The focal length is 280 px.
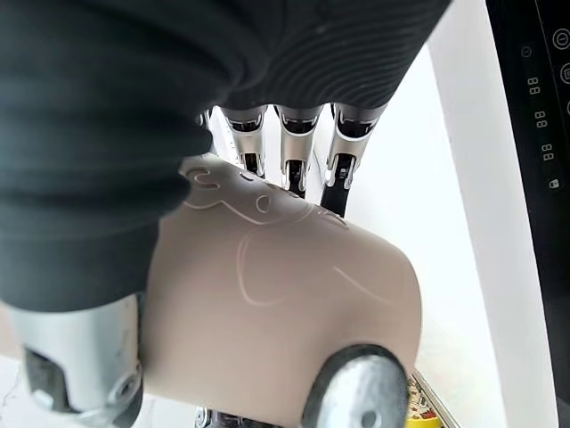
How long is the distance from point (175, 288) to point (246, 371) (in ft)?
0.103

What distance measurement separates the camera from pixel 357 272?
9.4 centimetres

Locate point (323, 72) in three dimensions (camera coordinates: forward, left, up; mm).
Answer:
(72, -13, 40)

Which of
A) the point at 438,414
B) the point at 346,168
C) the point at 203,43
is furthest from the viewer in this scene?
the point at 438,414

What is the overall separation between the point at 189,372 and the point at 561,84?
0.301m

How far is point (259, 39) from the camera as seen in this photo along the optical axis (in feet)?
0.181

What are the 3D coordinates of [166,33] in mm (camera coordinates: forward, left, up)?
(42, 16, 29)

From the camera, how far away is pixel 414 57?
0.244 feet

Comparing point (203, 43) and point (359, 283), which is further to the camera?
point (359, 283)

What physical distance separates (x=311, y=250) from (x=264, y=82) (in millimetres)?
52

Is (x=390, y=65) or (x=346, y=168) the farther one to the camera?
(x=346, y=168)

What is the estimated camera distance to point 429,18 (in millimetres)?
62

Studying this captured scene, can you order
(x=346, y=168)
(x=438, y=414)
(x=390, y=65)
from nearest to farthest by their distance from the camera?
(x=390, y=65)
(x=346, y=168)
(x=438, y=414)

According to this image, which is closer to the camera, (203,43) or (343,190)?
(203,43)

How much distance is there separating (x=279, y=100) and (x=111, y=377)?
0.085 metres

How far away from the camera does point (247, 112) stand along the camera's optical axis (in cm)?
10.6

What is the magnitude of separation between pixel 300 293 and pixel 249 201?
0.036m

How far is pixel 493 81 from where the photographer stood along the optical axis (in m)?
0.179

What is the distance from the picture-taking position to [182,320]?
79mm

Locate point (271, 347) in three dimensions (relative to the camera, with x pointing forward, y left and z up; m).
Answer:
(0.082, 0.000, -0.035)

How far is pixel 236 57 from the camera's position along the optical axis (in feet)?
0.179

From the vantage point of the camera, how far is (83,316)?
0.057 metres
